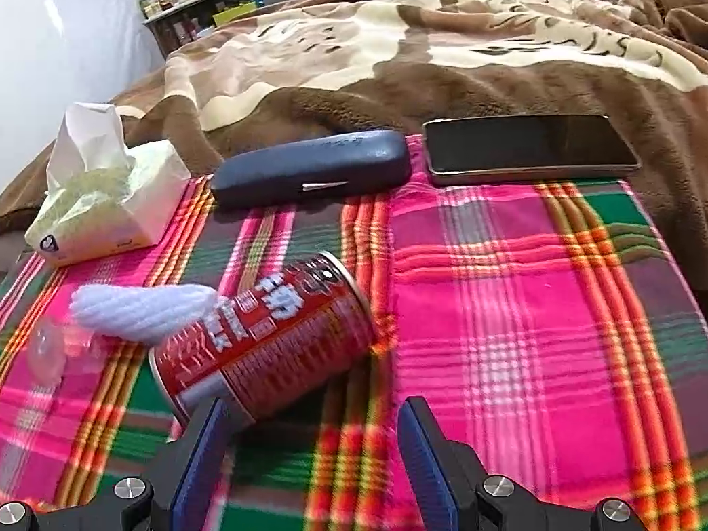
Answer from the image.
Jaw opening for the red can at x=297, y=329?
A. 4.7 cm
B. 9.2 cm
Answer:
A. 4.7 cm
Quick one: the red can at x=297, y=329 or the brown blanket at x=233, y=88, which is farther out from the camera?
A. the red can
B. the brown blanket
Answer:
B. the brown blanket
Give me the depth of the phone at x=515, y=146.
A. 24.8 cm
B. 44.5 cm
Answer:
A. 24.8 cm
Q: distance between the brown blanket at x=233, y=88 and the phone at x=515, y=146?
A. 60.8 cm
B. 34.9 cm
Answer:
A. 60.8 cm
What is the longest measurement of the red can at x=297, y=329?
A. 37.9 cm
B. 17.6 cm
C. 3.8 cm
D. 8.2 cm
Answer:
D. 8.2 cm
